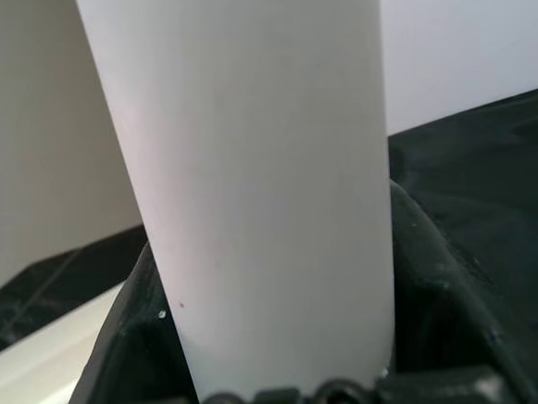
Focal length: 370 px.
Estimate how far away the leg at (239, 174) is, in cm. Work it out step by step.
True size ≈ 4.3 cm
Edge pixels: (130, 180), (387, 166)
Size in pixels = √((387 − 130)² + (180 − 166)²) = 257 px
Depth = focal length × true size ÷ size in pixels = 370 × 4.3 ÷ 257 = 6.2 cm
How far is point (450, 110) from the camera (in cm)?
41.8
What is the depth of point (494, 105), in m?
0.408
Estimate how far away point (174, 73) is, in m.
0.054
